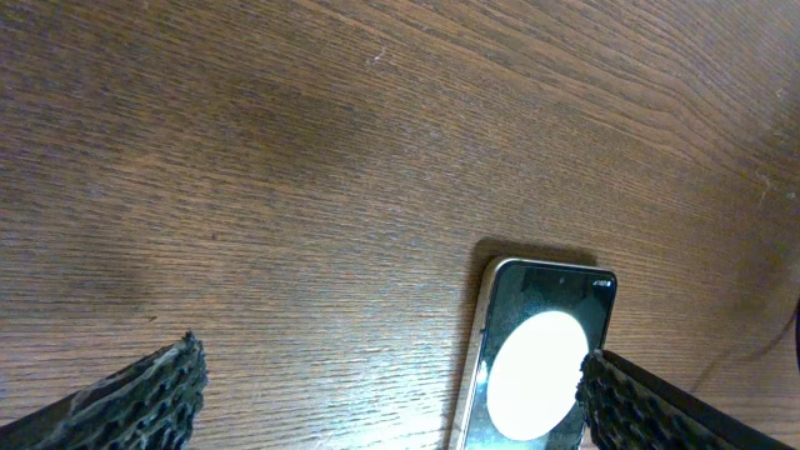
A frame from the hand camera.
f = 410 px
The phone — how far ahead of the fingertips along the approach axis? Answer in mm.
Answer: 64 millimetres
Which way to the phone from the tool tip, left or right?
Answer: right
